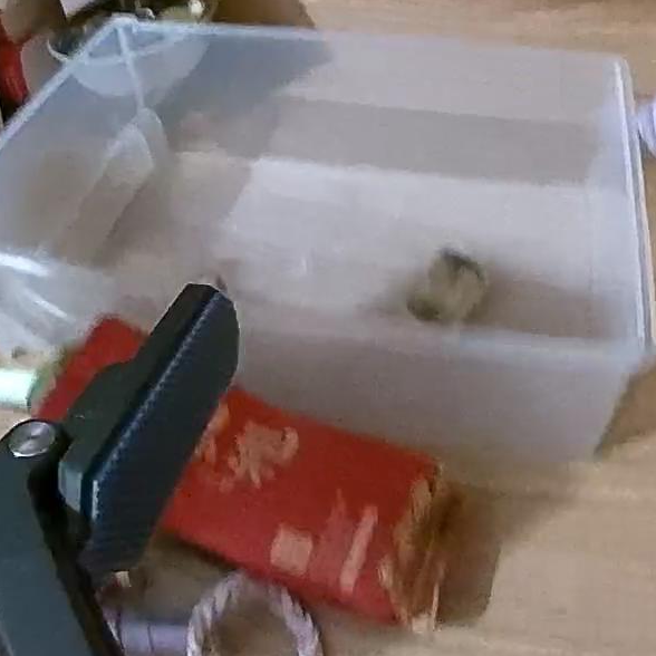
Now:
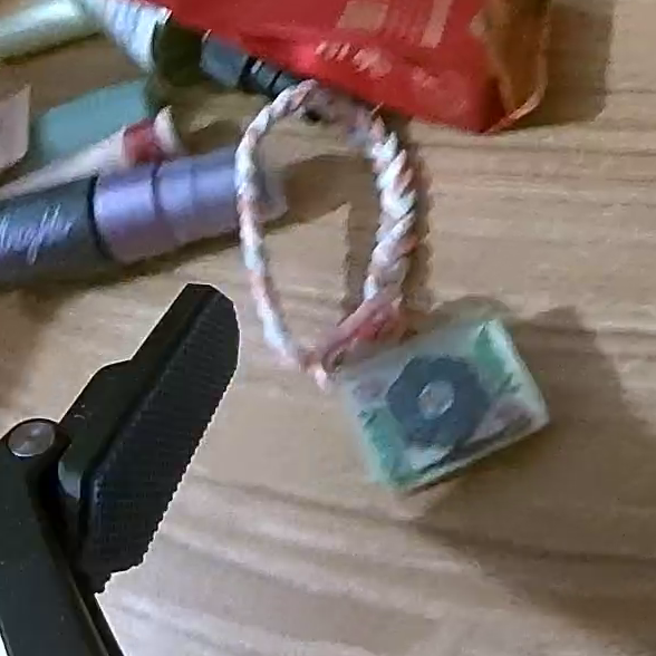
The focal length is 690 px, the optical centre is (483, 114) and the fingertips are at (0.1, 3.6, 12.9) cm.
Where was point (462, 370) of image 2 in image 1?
out of view
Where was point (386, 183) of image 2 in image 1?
[303, 655]
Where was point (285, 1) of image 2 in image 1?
[225, 511]
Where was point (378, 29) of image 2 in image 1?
[304, 570]
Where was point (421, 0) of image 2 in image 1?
[341, 541]
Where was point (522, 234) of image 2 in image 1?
out of view
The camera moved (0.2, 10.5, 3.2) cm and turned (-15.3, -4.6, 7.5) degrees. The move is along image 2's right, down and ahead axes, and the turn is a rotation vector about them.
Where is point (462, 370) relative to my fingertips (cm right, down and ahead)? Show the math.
Same point in image 1: out of view, so can't triangulate
Depth ≈ 12.5 cm
Right of the camera ≈ -0.4 cm
Down from the camera ≈ 4.9 cm
From the fingertips = (right, down, depth) - fingertips = (-0.4, 4.9, 12.5) - (0.1, 3.6, 12.9) = (-0.5, 1.3, -0.4) cm
Between the fingers? maybe
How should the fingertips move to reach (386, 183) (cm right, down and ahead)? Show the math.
Same point in image 1: (303, 655)
Lens distortion: too large to triangulate
Depth ≈ 16.5 cm
Right of the camera = (x - centre x) · depth / focal length = (386 - 483) · 16.5 / 690 = -2.3 cm
Down from the camera = (y - centre y) · depth / focal length = (183 - 114) · 16.5 / 690 = 1.6 cm
From the fingertips = (right, down, depth) - fingertips = (-2.3, 1.6, 16.5) - (0.1, 3.6, 12.9) = (-2.4, -2.0, 3.6) cm
Between the fingers? no
